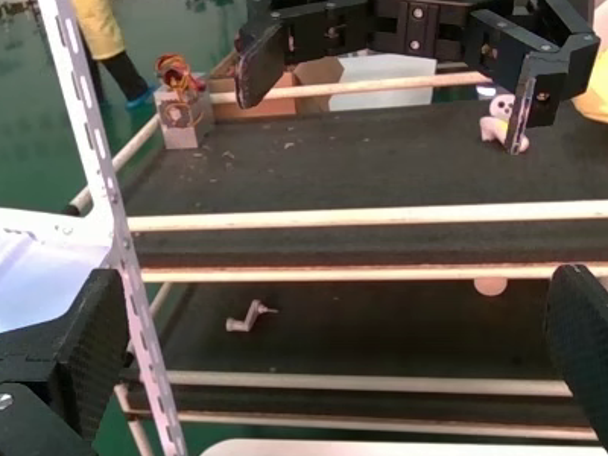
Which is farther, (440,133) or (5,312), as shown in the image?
(440,133)

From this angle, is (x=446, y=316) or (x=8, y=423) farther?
(x=446, y=316)

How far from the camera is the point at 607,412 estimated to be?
0.128 metres

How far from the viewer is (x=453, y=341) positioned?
4.719 ft

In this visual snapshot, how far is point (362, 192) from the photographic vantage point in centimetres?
127.9

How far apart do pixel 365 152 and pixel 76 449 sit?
4.493 ft

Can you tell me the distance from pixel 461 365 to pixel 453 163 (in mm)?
420

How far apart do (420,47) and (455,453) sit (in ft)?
1.904

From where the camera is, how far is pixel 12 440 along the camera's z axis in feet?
0.311

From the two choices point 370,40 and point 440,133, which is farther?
point 440,133

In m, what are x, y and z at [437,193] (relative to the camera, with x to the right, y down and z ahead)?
(0.253, -0.064, 1.266)

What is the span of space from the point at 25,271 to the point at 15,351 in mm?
560

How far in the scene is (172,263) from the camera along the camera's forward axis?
1.214 metres

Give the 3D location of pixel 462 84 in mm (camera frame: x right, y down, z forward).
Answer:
(429, -388, 1809)

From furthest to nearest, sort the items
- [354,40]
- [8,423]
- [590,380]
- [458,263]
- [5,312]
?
[458,263] > [5,312] > [354,40] > [590,380] > [8,423]

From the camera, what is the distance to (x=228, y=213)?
1.256m

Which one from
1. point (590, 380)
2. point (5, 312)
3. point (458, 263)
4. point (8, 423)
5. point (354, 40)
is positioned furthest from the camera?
point (458, 263)

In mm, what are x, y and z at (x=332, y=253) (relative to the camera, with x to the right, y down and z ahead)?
(49, 44, 1146)

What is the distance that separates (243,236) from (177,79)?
61.4cm

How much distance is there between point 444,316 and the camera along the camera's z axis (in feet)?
4.978

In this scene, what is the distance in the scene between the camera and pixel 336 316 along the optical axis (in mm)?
1538

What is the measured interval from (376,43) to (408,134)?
3.974ft

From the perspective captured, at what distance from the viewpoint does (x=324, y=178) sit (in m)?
1.347
